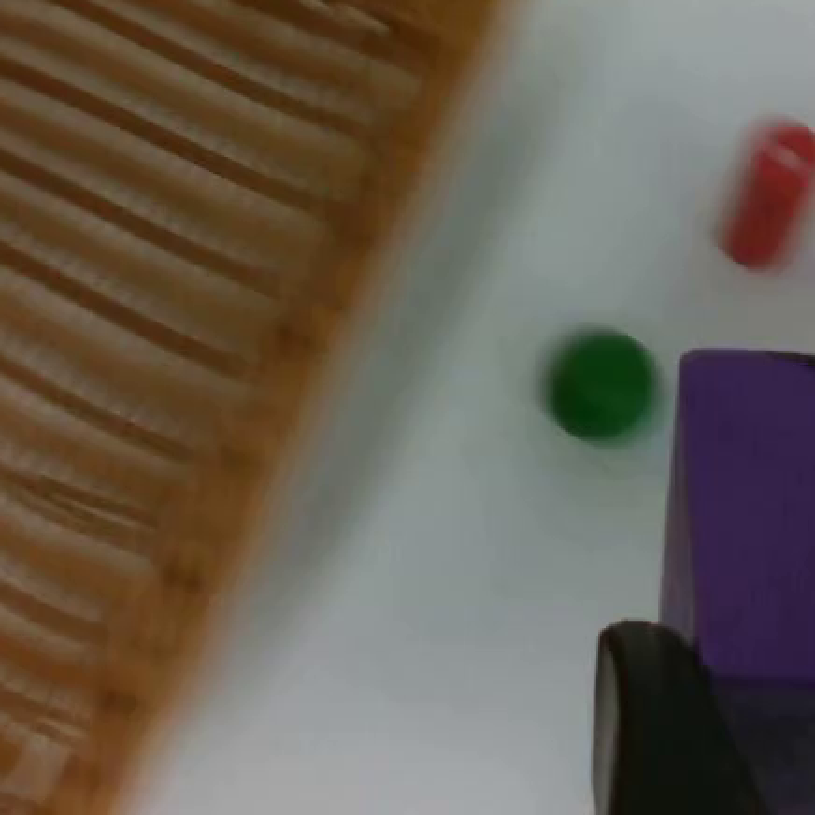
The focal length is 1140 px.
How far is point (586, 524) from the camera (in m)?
0.440
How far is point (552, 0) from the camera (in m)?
0.534
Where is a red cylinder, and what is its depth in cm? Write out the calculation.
Position in the image: (772, 193)
Edge pixels: (739, 179), (808, 213)
Apparent span = sqrt((808 - 739)^2 + (213 - 179)^2) = 77 px
Real span ≈ 3.0 cm
Distance from the camera = focal length * real span / apparent span = 1140 * 3.0 / 77 = 44.4 cm
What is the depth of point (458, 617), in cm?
43.0
